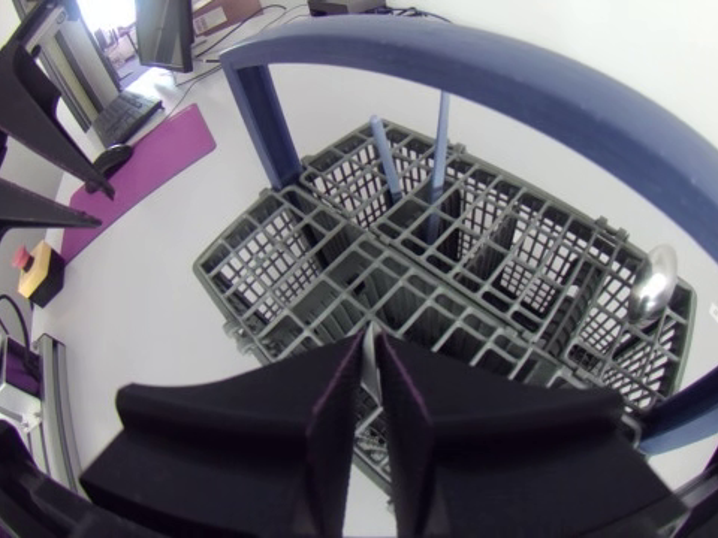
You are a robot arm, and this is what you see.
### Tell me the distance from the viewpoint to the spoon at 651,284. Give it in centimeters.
around 9.5 centimeters

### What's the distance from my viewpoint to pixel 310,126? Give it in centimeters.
around 43.1 centimeters

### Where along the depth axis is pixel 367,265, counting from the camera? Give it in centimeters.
around 15.5 centimeters

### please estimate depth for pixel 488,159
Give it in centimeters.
around 33.4 centimeters

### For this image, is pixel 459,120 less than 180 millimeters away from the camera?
no

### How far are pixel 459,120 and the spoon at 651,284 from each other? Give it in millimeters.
around 345 millimeters

